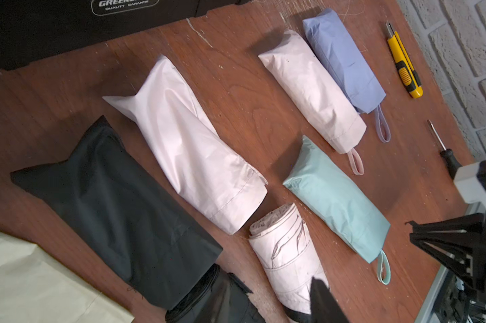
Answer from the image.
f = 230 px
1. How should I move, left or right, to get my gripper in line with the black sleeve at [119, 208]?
left
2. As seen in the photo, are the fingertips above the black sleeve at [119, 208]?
no
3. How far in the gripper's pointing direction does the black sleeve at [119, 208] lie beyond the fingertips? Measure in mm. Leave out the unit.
96
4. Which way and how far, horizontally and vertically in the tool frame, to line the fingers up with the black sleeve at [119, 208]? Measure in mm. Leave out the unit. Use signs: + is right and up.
[-132, -38]
